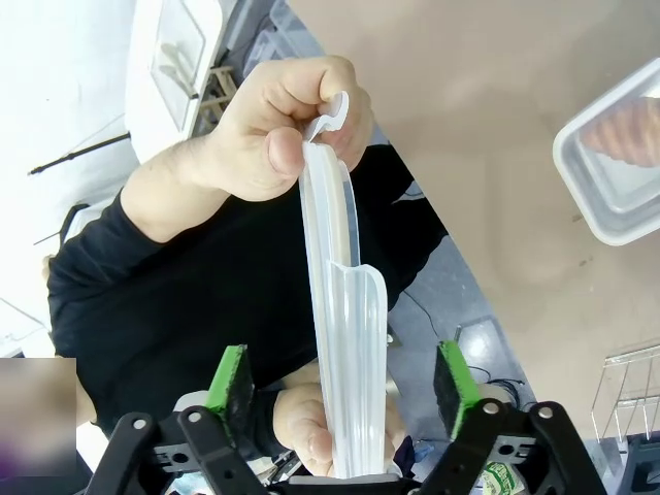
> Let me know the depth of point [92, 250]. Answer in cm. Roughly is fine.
43 cm
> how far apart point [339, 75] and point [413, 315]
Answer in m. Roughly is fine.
1.95 m
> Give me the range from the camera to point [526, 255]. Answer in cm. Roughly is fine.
45 cm
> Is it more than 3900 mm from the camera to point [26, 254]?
no
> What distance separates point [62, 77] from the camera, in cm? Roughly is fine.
135 cm
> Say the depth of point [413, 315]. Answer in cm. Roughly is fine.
202 cm
